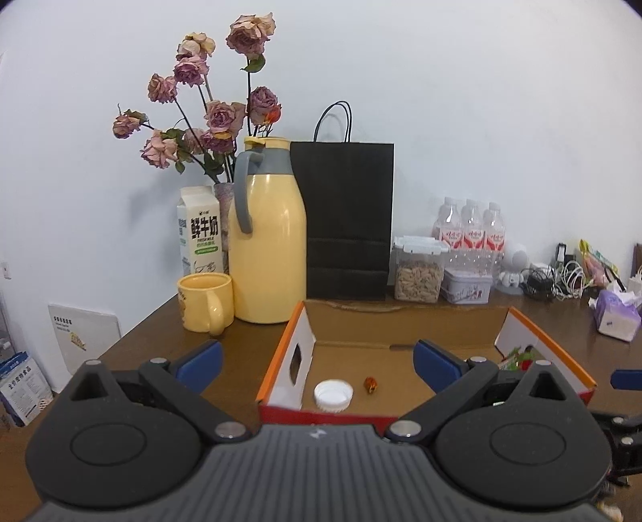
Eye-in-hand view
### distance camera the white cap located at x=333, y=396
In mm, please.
306

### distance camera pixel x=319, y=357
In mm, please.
407

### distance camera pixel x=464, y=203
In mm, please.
685

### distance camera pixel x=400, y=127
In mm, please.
650

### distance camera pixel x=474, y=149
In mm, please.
649

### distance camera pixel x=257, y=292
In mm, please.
495

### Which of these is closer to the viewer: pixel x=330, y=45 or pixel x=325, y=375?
pixel x=325, y=375

